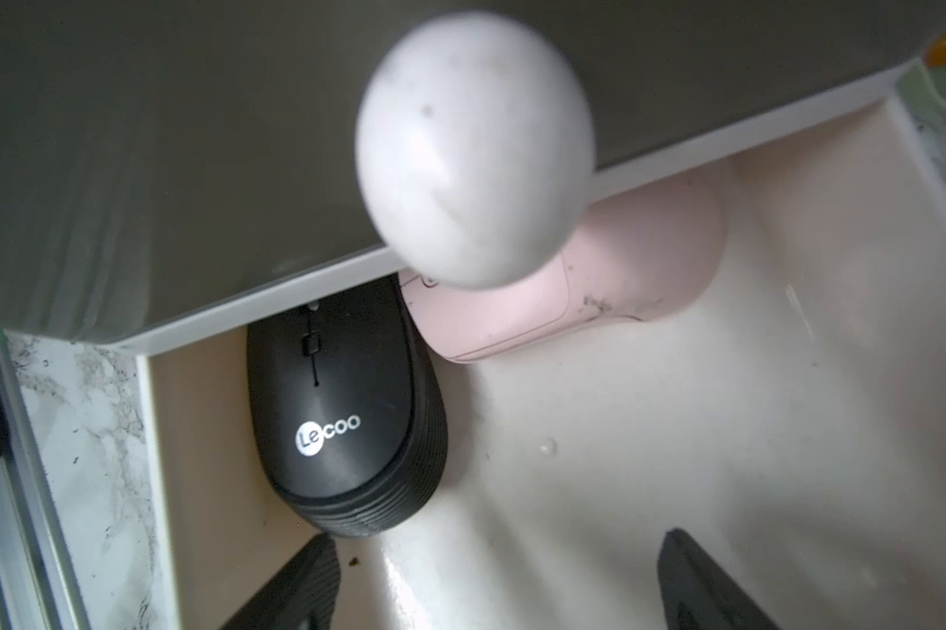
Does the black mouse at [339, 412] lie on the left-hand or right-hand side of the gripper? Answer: Left, judging by the image.
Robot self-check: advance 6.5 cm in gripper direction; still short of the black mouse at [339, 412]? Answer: No.
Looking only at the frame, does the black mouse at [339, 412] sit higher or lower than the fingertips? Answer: The black mouse at [339, 412] is higher in the frame.
